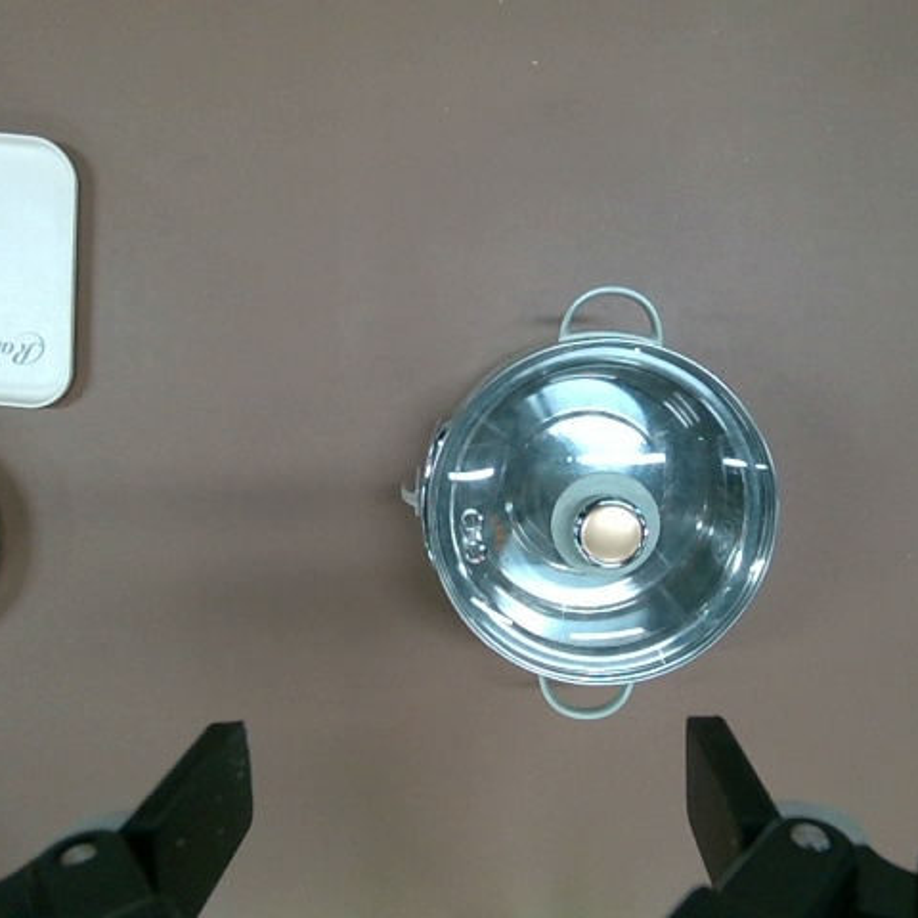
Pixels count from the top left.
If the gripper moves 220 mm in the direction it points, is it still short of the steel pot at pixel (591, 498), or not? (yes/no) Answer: Yes
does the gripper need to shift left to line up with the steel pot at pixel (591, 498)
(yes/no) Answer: No
